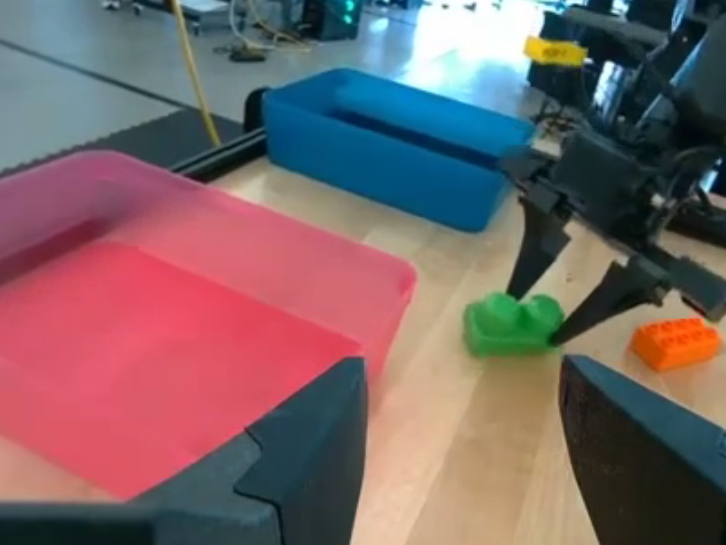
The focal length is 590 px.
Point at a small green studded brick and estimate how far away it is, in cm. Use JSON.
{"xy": [511, 326], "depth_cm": 40.3}
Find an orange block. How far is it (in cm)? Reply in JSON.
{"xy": [672, 344], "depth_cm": 42.7}
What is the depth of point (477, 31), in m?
5.200
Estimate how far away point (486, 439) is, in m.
0.346
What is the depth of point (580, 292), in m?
0.511
